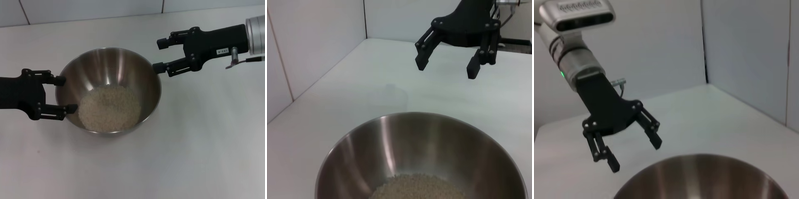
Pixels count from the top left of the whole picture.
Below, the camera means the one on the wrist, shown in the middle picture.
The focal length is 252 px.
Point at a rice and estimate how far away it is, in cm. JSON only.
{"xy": [416, 186], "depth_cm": 36.4}
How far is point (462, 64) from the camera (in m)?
0.688
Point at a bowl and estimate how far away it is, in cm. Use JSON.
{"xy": [390, 137], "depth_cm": 36.9}
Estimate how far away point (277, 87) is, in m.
0.499
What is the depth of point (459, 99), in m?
0.549
